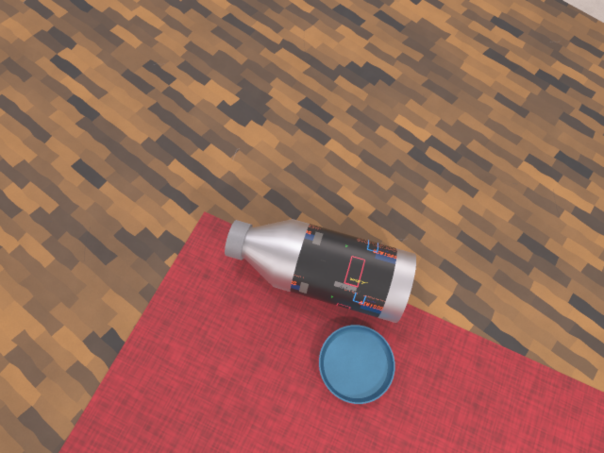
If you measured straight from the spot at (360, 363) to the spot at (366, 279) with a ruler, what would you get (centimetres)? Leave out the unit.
7.4

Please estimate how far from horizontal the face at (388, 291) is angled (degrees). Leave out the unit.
30

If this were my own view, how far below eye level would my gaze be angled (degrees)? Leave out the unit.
67

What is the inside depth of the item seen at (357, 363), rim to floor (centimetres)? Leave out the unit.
0.7

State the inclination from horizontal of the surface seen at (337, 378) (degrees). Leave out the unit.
0

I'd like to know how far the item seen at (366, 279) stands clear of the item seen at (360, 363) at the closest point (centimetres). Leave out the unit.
1.1

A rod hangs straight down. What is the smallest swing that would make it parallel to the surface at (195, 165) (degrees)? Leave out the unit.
90

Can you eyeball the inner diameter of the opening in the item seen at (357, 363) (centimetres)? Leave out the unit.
5.7

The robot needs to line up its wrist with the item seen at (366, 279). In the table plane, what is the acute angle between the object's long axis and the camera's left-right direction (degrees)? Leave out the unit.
16

